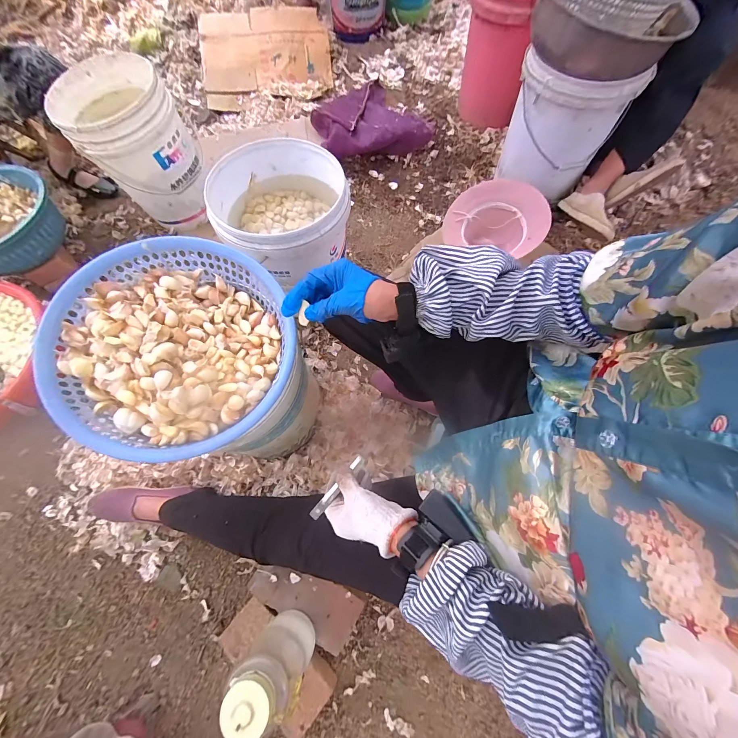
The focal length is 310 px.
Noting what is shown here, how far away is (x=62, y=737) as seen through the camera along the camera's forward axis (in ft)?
2.029

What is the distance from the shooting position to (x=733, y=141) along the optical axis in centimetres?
123.7

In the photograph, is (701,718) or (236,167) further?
(236,167)

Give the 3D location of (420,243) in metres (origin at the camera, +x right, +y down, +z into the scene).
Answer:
(0.169, -0.415, 1.030)

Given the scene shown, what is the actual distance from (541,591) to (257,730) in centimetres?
41.2

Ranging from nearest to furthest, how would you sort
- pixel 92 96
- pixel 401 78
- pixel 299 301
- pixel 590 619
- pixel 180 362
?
pixel 590 619 < pixel 299 301 < pixel 180 362 < pixel 92 96 < pixel 401 78

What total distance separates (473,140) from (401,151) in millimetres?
288

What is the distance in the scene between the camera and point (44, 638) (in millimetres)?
694

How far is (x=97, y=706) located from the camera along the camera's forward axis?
2.104 ft

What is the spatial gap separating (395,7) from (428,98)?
649 millimetres

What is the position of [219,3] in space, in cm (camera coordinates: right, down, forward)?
(-74.4, -181.8, 154.9)

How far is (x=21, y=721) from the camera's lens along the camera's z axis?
2.081 feet

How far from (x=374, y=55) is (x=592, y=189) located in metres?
1.210

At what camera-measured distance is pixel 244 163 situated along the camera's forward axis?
75.3cm

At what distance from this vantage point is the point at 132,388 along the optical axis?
0.445 metres

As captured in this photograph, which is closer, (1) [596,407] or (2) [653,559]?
(2) [653,559]

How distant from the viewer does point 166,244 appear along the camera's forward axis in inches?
19.75

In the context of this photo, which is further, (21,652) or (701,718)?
(21,652)

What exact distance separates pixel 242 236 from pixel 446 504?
2.022 feet

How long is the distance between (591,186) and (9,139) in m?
2.173

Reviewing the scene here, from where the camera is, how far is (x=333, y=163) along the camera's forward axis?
2.395 ft

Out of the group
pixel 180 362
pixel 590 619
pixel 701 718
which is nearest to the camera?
pixel 701 718

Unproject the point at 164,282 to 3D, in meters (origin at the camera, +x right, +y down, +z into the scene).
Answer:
(-0.335, -0.143, 0.512)
